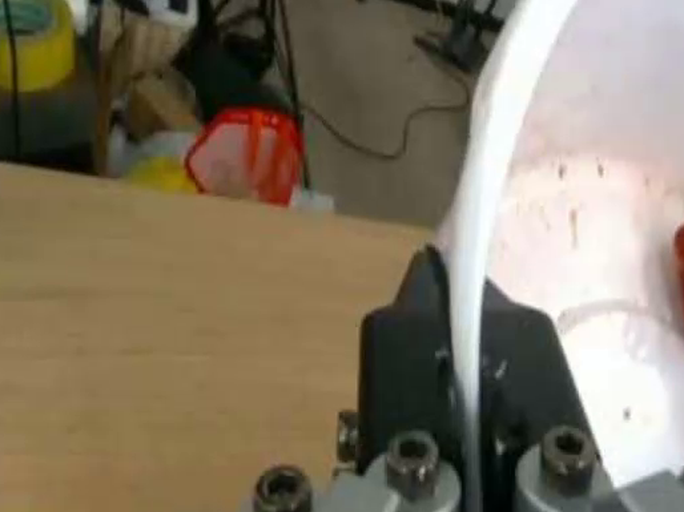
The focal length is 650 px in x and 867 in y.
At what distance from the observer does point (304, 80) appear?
7.915ft

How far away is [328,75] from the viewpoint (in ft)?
8.150

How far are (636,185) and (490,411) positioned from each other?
129 mm

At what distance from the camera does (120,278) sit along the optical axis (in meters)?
0.548

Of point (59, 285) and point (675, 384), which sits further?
point (59, 285)

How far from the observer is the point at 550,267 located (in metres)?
0.197

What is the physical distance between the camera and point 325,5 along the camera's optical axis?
2807mm

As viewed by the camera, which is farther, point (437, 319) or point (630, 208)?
point (630, 208)

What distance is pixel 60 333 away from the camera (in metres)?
0.500

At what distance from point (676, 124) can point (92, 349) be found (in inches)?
16.97

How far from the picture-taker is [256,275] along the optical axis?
0.601 meters

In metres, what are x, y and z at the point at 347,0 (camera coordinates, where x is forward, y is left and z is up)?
(2.916, -0.032, 0.855)

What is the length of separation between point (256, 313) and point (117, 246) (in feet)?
0.409

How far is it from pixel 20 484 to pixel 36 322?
0.107 m

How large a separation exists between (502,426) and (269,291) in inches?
19.63

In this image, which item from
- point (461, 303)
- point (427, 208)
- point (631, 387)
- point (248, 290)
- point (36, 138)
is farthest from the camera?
point (427, 208)

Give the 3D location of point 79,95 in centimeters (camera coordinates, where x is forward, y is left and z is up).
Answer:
(84.2, 33.0, 15.2)

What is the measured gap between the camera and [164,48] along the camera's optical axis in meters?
1.894

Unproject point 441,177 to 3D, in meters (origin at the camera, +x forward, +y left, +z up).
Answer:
(2.344, -0.364, 0.216)

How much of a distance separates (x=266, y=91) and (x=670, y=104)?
1.868 metres

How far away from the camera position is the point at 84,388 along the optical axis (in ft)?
1.567

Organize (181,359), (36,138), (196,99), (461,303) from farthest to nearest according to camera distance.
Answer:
(196,99) → (36,138) → (181,359) → (461,303)

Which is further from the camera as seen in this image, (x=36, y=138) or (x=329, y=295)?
(x=36, y=138)
